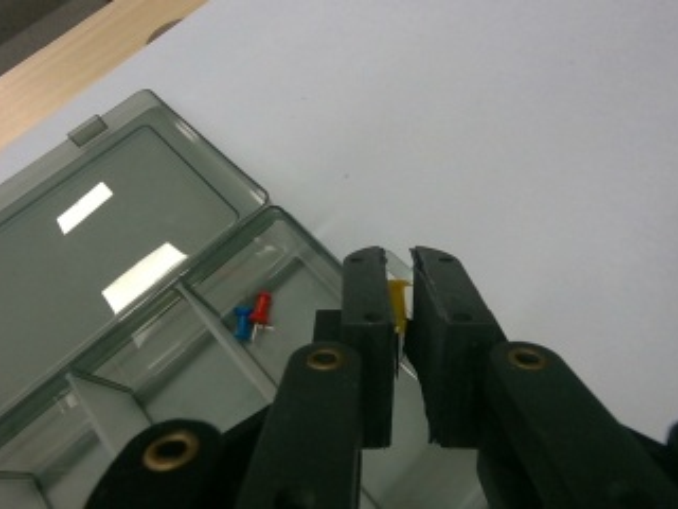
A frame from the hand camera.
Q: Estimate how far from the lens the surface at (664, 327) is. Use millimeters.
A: about 184 millimeters
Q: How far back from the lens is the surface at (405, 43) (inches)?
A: about 10.9 inches
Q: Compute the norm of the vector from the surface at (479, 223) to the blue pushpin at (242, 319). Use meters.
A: about 0.118 meters
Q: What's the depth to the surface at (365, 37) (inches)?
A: about 11.2 inches
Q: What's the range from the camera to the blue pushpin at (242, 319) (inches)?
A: about 8.1 inches
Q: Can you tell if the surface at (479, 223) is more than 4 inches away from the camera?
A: yes
